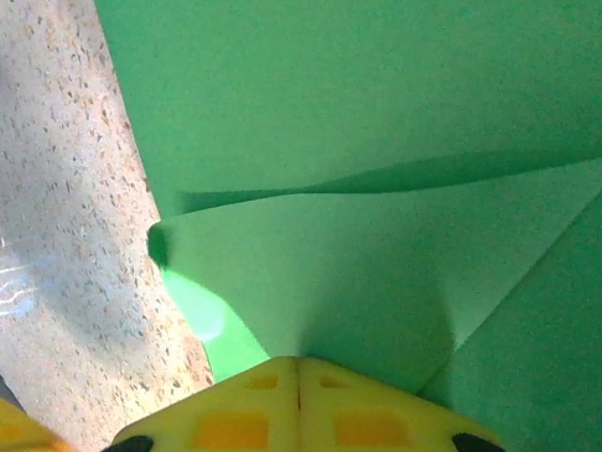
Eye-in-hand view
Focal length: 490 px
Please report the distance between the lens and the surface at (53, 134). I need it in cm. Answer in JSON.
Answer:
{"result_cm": 16.2}
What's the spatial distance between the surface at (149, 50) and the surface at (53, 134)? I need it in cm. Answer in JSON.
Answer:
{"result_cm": 7.8}
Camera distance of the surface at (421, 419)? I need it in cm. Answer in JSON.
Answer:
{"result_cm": 6.9}
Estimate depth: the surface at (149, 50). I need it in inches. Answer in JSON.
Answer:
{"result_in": 4.1}
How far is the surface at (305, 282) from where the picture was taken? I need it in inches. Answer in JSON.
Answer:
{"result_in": 3.4}
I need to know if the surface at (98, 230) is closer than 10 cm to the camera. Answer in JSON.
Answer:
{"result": false}
